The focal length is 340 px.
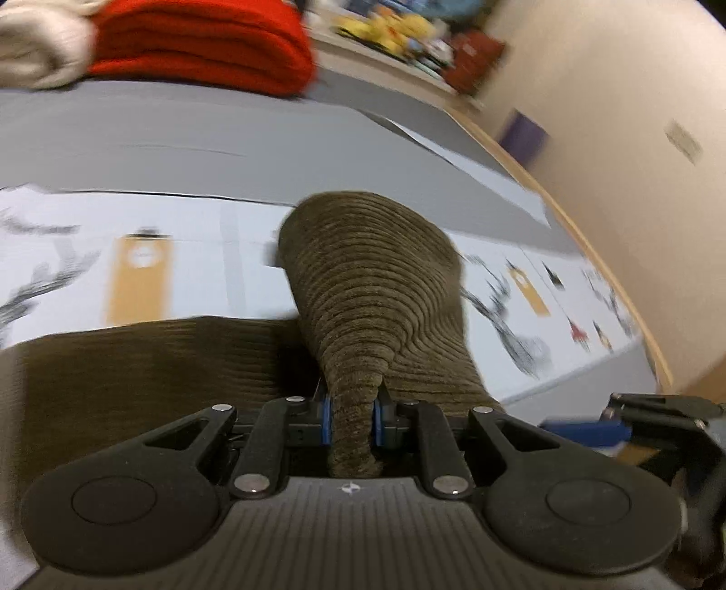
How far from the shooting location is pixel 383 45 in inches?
45.94

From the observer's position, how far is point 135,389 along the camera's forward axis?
0.585ft

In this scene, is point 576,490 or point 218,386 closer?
point 576,490

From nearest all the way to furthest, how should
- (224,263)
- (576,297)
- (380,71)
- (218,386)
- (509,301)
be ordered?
1. (218,386)
2. (224,263)
3. (509,301)
4. (576,297)
5. (380,71)

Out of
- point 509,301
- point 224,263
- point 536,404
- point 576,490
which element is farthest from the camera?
point 509,301

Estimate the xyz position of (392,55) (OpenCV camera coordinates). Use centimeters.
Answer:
(15.9, -106.1, 116.0)

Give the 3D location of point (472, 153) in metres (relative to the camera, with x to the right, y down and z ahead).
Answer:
(0.402, -0.511, 1.028)

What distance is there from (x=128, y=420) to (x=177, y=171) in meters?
0.346

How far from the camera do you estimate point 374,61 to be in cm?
111.3

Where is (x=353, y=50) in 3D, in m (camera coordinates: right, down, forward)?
(-0.008, -0.990, 1.053)

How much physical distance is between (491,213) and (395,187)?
28.0 cm

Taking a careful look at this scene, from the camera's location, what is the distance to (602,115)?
1003 millimetres

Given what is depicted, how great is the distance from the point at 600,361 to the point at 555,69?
1484mm

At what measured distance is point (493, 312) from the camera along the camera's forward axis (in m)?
0.467

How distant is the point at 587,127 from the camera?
3.550ft

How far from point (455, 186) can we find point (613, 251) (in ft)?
2.884

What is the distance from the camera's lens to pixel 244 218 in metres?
0.381

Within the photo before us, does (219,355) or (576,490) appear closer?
(576,490)

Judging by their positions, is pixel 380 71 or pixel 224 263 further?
pixel 380 71

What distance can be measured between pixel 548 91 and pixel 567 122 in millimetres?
207

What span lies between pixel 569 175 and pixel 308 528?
1.626 metres

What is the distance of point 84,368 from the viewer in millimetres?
164

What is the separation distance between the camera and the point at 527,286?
57.6 centimetres
